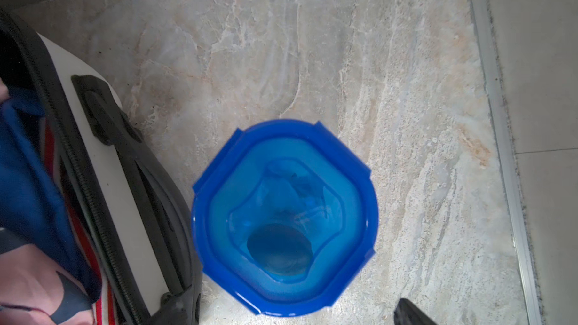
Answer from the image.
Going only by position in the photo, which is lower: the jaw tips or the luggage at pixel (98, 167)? the jaw tips
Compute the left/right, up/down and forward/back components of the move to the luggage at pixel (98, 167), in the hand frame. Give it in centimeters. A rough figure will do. left: 13, up: 3, forward: 8
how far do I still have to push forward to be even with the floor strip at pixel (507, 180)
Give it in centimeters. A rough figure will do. 17
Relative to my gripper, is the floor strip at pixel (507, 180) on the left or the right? right
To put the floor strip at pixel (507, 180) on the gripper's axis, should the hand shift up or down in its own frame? down
